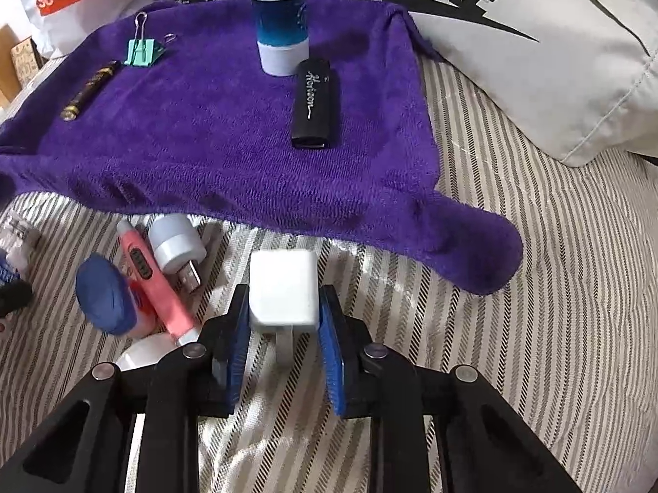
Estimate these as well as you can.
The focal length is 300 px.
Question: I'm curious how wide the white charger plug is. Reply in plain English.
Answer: Something like 24mm.

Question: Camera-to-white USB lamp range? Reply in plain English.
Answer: Roughly 118mm from the viewpoint.

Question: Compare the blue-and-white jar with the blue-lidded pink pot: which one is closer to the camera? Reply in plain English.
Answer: That would be the blue-lidded pink pot.

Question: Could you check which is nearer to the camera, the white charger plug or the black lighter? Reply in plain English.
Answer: The white charger plug is closest.

